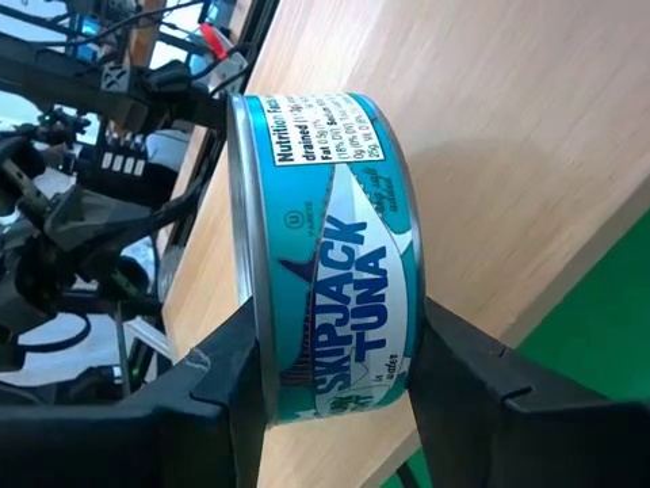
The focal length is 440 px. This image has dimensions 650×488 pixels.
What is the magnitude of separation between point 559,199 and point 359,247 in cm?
4.9

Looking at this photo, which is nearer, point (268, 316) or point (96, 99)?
point (268, 316)

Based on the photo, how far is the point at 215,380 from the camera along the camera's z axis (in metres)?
0.064

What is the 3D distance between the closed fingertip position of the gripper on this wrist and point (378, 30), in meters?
0.106

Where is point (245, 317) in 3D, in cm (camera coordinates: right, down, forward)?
(-1.6, 1.5, 8.8)

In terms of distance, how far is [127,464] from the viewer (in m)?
0.035

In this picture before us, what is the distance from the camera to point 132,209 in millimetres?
364

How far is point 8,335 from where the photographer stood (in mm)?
373

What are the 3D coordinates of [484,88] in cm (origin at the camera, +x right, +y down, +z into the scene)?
(4.2, -4.1, 11.8)

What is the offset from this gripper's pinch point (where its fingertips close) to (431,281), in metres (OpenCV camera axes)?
(0.025, -0.008, 0.015)

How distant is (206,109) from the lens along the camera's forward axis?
0.588 metres

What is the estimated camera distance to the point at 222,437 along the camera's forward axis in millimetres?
55

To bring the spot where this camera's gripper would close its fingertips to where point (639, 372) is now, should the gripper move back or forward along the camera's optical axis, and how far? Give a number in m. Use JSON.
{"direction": "forward", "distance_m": 0.099}

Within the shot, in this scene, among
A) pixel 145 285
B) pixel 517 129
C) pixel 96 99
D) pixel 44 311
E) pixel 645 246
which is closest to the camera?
pixel 517 129

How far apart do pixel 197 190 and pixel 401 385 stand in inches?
23.97

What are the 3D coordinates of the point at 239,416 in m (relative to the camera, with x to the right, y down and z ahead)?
(-0.013, 0.025, 0.063)

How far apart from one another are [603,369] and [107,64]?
581 millimetres

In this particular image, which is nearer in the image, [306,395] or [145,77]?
[306,395]

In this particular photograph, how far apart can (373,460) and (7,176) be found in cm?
34.1

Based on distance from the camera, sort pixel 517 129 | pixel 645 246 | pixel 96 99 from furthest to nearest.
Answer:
pixel 96 99
pixel 645 246
pixel 517 129

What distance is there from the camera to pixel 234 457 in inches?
2.46

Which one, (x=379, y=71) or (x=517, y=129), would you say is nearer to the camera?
(x=517, y=129)

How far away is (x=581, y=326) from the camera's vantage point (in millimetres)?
231

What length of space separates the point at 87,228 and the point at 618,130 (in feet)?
1.185

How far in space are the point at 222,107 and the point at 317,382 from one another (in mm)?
571

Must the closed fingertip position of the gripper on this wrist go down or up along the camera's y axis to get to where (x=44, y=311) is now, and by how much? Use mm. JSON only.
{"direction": "down", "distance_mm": 38}

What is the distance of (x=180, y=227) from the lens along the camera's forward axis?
69.1cm
